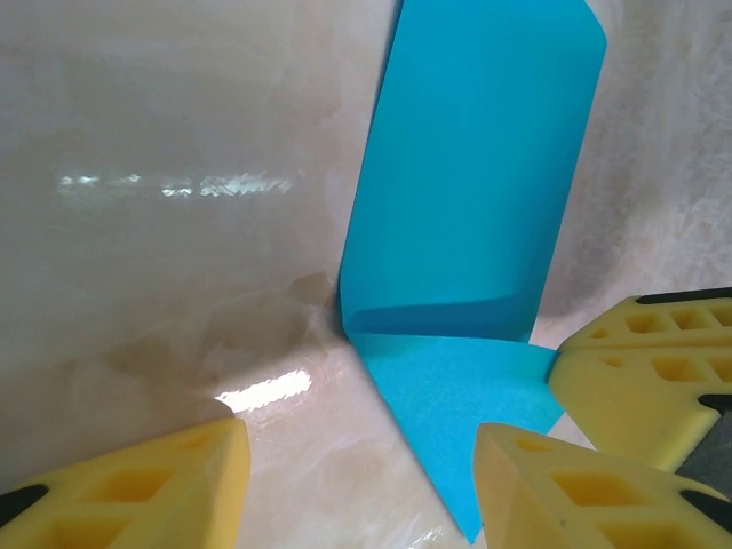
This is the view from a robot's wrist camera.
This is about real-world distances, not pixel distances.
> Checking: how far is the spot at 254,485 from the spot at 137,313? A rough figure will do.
It comes to 2 inches.
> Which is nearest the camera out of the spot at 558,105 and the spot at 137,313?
The spot at 137,313 is closest.
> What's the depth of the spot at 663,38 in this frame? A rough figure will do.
Somewhere near 8 inches.
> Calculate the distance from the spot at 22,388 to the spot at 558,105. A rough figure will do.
Just about 6 inches.
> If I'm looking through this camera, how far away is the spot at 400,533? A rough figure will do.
It's 6 inches away.
